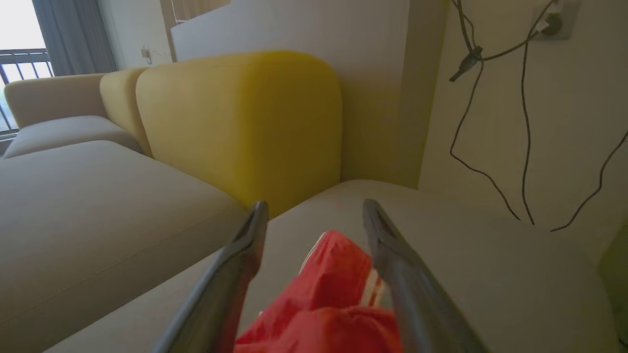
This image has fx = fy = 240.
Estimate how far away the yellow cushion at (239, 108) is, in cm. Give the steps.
Physical size ≈ 38.9 cm
Opposite edges: (235, 54), (248, 206)
Apparent size = sqrt((248 - 235)^2 + (206 - 54)^2) = 153 px
Distance from the camera = focal length * physical size / apparent size = 240 * 38.9 / 153 = 61.0 cm
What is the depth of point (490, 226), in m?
0.407
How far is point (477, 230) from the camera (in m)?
0.398
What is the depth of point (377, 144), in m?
0.675
